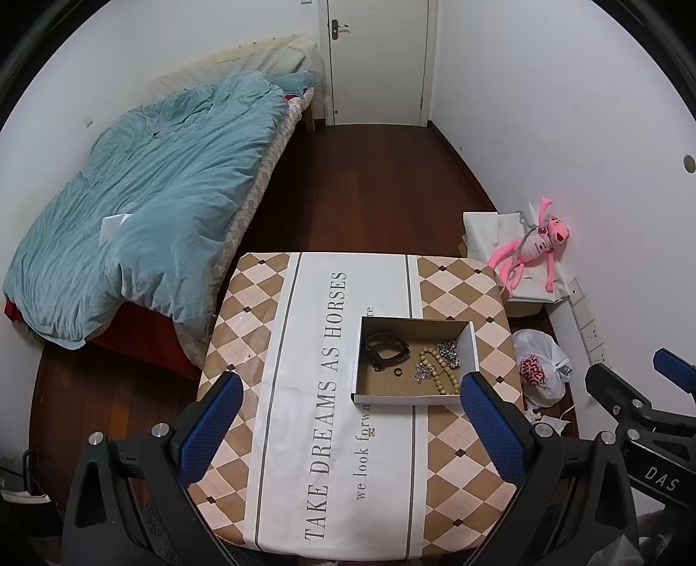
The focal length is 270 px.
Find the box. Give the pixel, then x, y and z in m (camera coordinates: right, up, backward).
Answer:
(405, 397), at (0.072, -0.133, -0.327)

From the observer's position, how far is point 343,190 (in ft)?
4.760

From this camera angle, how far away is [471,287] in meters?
0.509

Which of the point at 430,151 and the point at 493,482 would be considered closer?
the point at 493,482

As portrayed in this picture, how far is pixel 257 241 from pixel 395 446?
1.129 m

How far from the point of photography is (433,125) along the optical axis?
76.95 inches

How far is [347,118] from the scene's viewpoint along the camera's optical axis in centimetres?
202.3

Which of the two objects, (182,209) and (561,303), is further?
(561,303)

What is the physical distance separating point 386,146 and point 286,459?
2.027 meters

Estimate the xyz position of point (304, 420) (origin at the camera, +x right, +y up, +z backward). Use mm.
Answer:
(-70, -191, -375)

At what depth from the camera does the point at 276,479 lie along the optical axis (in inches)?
12.57

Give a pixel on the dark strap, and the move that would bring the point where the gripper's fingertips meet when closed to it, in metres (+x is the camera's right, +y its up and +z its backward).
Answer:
(386, 348), offset (0.061, -0.054, -0.308)

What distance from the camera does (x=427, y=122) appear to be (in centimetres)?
203.1

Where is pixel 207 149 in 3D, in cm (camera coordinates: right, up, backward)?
(-45.2, 46.3, -66.9)

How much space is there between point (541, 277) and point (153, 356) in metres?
1.316

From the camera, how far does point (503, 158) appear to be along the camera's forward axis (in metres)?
1.050

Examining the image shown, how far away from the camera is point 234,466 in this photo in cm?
32.6

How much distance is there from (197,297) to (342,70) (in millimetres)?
2175
